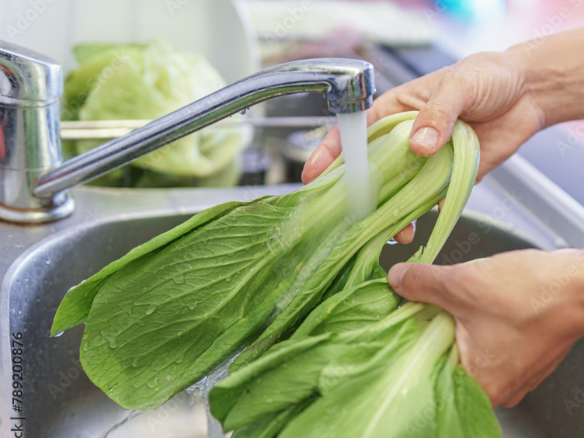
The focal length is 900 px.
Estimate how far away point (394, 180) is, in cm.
53.5
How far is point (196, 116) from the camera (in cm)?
50.5
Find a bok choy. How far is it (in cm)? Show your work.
Location: (253, 270)
Edges: (82, 360), (477, 149)
Span in the image = √((477 - 82)² + (360 - 149)²) = 448 px
Physical span ≈ 24.5 cm
Depth = focal length · physical span / span in the image = 900 · 24.5 / 448 = 49.2 cm
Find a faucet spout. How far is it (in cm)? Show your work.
Location: (217, 107)
Edges: (33, 189), (368, 63)
Span in the image = √((368 - 33)² + (189 - 63)²) = 358 px
Physical span ≈ 19.6 cm
Depth = focal length · physical span / span in the image = 900 · 19.6 / 358 = 49.3 cm
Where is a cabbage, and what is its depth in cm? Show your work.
Location: (152, 100)
Edges: (74, 47), (238, 173)
Span in the image = √((238 - 74)² + (173 - 47)²) = 207 px
Physical span ≈ 16.8 cm
Depth = focal length · physical span / span in the image = 900 · 16.8 / 207 = 73.0 cm
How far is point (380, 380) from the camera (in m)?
0.450
